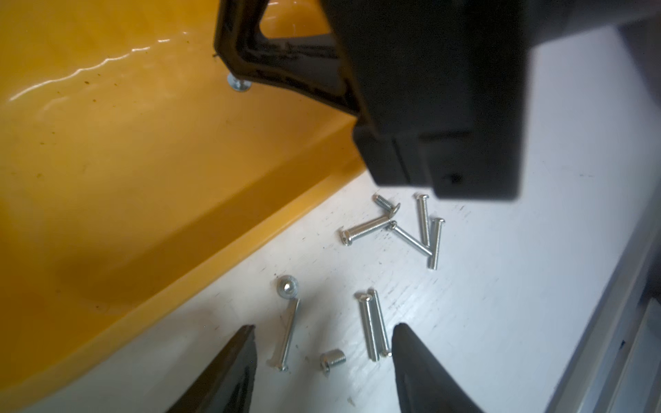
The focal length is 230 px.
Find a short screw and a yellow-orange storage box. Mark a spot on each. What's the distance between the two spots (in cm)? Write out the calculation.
Short screw: at (333, 360), depth ≈ 12.3 cm
Yellow-orange storage box: at (107, 161), depth ≈ 12.7 cm
Gap in the image plane ≈ 16.0 cm
Depth gap = 12.7 − 12.3 = 0.4 cm
Total distance = √(gap in the image plane² + depth gap²) = √(16.0² + 0.4²) = 16.0 cm
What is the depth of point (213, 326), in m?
0.118
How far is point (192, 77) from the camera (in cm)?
15.0
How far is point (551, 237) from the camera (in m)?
0.176
